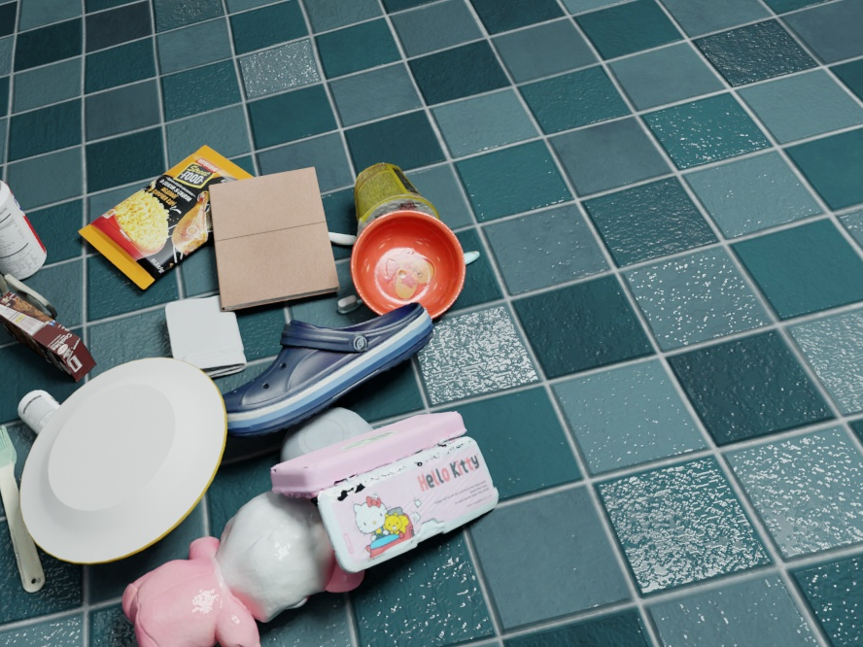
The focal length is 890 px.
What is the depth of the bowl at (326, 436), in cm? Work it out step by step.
Edge pixels: (280, 456), (371, 425)
Real size ~ 9.8 cm
Apparent size = sqrt((371 - 280)**2 + (456 - 425)**2) = 96 px
Distance from the camera = focal length * real size / apparent size = 890 * 9.8 / 96 = 90.9 cm
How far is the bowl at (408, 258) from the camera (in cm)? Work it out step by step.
Edge pixels: (350, 264), (465, 264)
Real size ~ 13.1 cm
Apparent size = 465 - 350 = 115 px
Distance from the camera = focal length * real size / apparent size = 890 * 13.1 / 115 = 101.4 cm
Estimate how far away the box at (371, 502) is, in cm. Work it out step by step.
Edge pixels: (275, 492), (457, 412)
Real size ~ 18.5 cm
Apparent size = sqrt((457 - 275)**2 + (492 - 412)**2) = 199 px
Distance from the camera = focal length * real size / apparent size = 890 * 18.5 / 199 = 82.7 cm
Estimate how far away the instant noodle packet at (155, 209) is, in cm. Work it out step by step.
Edge pixels: (110, 262), (235, 164)
Real size ~ 21.2 cm
Apparent size = sqrt((235 - 110)**2 + (262 - 164)**2) = 159 px
Distance from the camera = focal length * real size / apparent size = 890 * 21.2 / 159 = 118.7 cm
